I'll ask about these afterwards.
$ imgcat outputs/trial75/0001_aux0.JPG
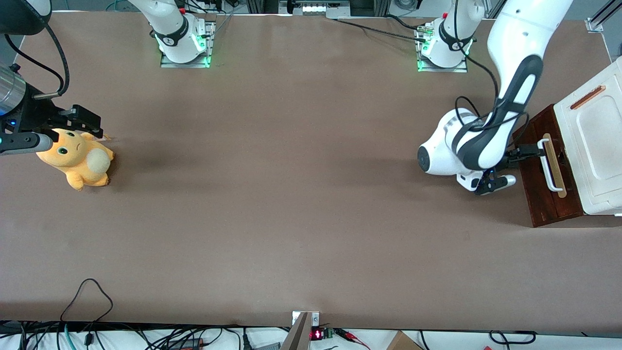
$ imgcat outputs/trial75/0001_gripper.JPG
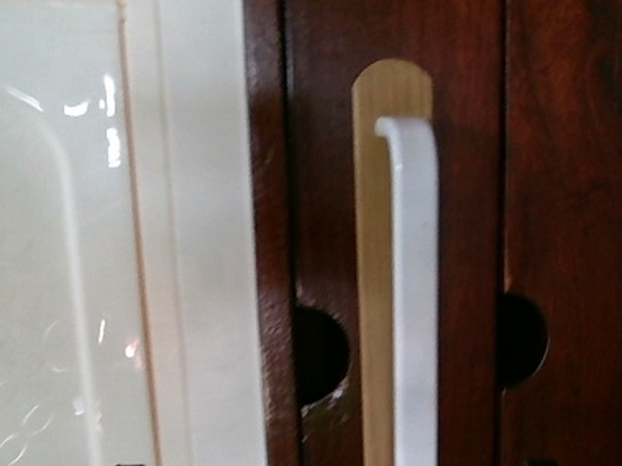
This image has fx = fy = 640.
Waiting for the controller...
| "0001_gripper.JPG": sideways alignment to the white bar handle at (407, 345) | right: 0.9 inches |
